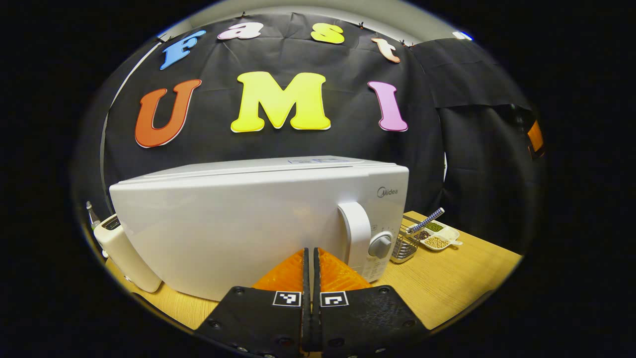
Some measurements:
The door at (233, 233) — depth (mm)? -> 122 mm
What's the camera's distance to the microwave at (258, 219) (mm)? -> 127 mm
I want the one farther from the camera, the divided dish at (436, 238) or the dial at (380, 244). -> The divided dish
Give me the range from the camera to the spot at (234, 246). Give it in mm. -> 124 mm
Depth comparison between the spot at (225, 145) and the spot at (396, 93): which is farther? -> The spot at (396, 93)
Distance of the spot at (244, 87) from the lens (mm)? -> 415 mm
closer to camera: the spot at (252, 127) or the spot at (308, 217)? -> The spot at (308, 217)
